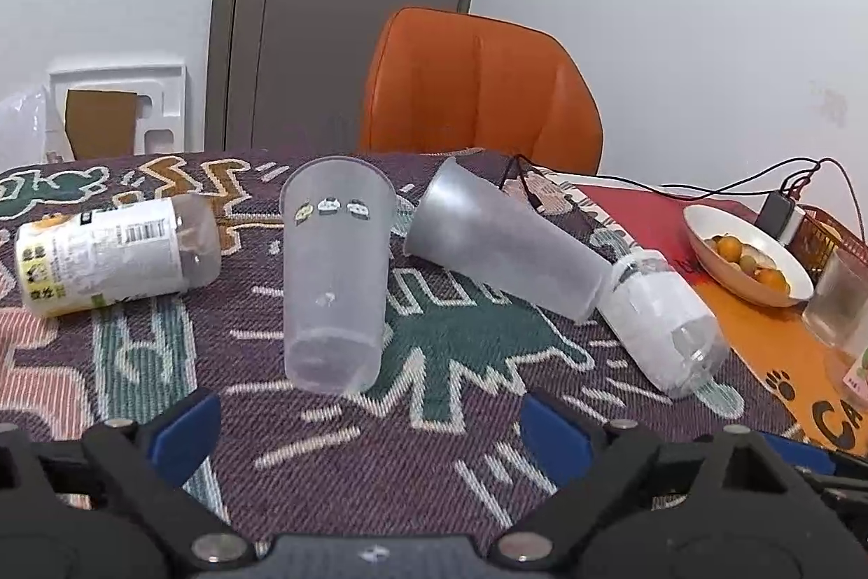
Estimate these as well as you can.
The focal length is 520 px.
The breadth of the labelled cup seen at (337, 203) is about 62 millimetres.
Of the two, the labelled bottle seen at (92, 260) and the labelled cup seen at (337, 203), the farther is the labelled cup.
